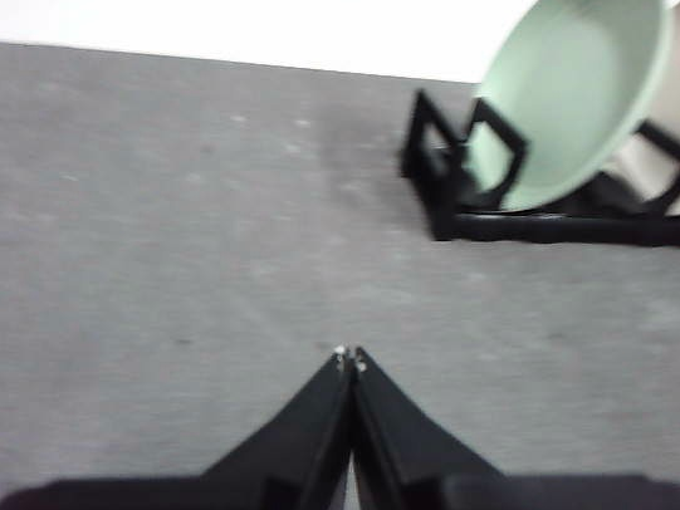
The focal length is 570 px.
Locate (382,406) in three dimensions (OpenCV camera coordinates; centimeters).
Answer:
(0.7, 2.6, 10.0)

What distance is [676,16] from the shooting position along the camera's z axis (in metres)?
0.506

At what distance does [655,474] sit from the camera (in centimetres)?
27.1

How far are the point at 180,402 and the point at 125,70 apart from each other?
490 mm

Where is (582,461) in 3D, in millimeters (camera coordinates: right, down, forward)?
(116, 99, 273)

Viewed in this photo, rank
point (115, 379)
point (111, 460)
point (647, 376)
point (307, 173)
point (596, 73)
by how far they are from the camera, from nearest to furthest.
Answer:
point (111, 460), point (115, 379), point (647, 376), point (596, 73), point (307, 173)

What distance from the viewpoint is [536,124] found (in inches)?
18.45

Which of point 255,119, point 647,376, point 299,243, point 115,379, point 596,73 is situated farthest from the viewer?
point 255,119

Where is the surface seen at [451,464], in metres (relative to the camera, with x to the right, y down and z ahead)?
(0.016, 0.030, 0.081)

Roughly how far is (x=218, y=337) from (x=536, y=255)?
24.8 cm

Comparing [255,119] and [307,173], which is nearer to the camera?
[307,173]

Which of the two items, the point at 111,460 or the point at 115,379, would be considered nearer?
the point at 111,460

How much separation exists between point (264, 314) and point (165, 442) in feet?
0.321

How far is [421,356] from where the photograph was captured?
31.9 cm

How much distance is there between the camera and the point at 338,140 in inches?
22.14

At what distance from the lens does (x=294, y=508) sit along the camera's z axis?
0.071 meters

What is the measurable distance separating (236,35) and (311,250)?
1.444ft

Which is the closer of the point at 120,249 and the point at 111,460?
the point at 111,460

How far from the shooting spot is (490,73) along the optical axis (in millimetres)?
512

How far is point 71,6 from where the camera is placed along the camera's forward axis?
2.194 ft

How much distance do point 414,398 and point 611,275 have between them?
212mm

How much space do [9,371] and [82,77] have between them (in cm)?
42.9

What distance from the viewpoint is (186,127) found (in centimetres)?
53.7
